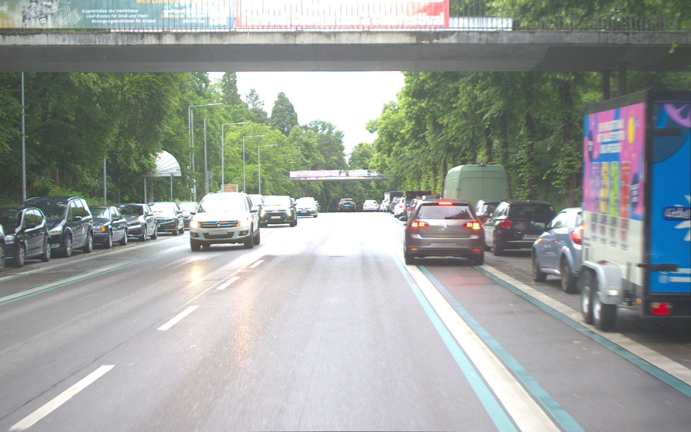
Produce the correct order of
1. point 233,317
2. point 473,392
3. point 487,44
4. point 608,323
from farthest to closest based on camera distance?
point 487,44, point 233,317, point 608,323, point 473,392

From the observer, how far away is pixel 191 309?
16.4m

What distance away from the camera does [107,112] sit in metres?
47.2

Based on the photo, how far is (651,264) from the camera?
12.8m

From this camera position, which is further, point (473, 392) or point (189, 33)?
point (189, 33)

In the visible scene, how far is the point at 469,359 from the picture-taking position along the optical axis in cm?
1153

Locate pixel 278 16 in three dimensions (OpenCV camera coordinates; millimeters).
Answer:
(-1526, -4549, 28983)

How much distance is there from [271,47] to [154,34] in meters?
6.02

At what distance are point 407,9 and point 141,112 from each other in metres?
25.9

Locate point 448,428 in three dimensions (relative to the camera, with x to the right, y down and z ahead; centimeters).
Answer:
(69, 142, 812)

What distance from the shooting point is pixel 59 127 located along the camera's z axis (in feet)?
171

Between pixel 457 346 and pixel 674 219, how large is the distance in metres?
2.57

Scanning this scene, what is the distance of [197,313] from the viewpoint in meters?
15.9

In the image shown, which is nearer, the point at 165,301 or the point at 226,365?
the point at 226,365

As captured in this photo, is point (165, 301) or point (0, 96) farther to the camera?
point (0, 96)

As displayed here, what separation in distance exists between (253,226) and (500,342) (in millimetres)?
23278

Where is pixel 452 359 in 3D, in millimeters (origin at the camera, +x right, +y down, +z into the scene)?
(1018, 1372, 11520)

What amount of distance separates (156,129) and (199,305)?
3467cm

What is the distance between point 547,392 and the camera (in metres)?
9.60

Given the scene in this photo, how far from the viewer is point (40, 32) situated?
2899cm

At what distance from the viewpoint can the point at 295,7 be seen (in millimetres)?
28968

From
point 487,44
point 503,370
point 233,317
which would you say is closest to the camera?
point 503,370

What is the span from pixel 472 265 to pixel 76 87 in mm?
23075
